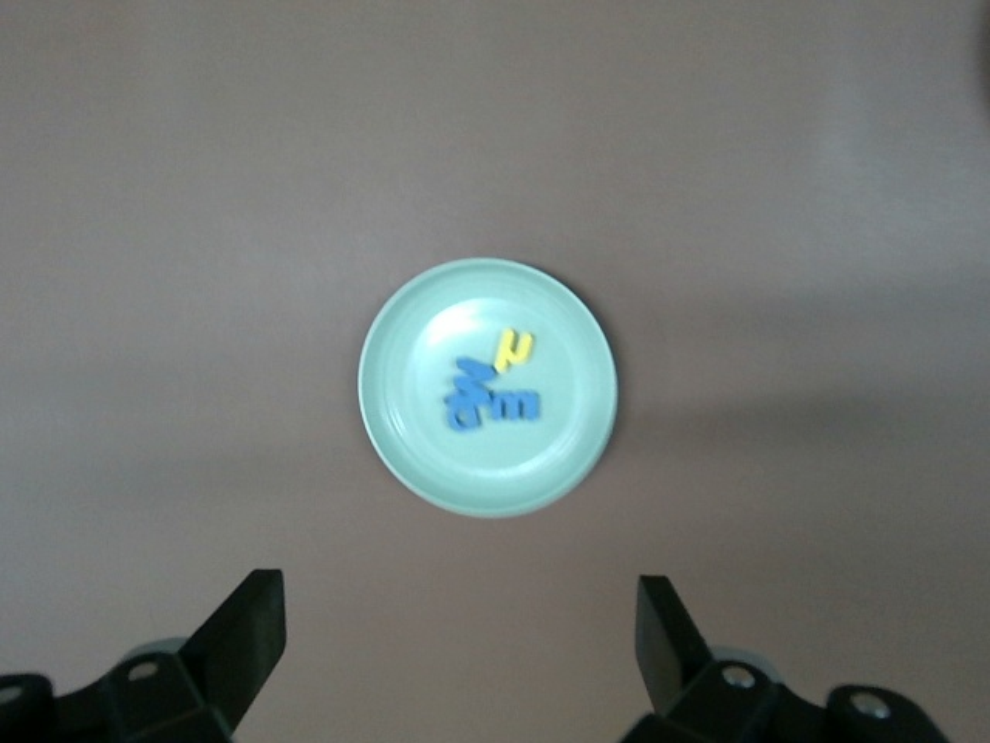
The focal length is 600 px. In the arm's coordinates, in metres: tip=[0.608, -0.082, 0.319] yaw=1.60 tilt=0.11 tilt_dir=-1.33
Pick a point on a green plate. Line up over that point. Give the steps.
Green plate: at (433, 463)
Spot straight below the gripper: (529, 411)
Error right in the picture ≈ -0.079 m
Error up in the picture ≈ -0.044 m
Picture right, in the arm's axes = (cos(yaw), sin(yaw)) = (cos(1.60), sin(1.60)) = (-0.029, 1.000)
Picture up, in the arm's axes = (-sin(yaw), cos(yaw)) = (-1.000, -0.029)
Move = error right × picture right + error up × picture up = -0.079 × (-0.029, 1.000) + (-0.044) × (-1.000, -0.029) = (0.046, -0.078) m
New position = tip + move = (0.608, -0.082) + (0.046, -0.078) = (0.654, -0.160) m
Length of the move = √(0.046² + (-0.078)²) = 0.091 m
Lined up before the move (within 0.02 m)? 0.091 ≥ 0.02, so no
